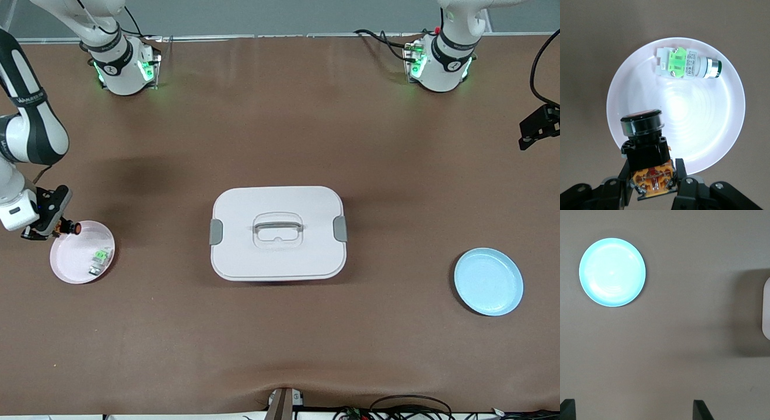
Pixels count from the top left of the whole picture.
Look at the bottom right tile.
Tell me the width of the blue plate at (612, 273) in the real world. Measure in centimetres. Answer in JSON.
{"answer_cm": 18.6}
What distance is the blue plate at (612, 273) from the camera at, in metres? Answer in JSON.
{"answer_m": 0.561}
